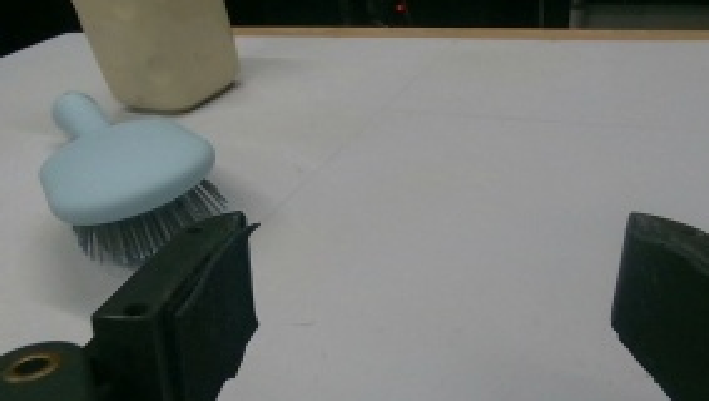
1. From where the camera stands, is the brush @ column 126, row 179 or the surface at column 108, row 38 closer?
brush @ column 126, row 179
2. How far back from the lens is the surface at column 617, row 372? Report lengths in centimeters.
15.7
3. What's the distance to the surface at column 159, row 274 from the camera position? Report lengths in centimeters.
7.9
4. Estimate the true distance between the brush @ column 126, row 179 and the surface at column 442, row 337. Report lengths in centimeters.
13.6
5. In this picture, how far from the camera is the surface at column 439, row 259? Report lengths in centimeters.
21.8
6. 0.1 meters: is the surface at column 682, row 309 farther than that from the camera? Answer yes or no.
No.
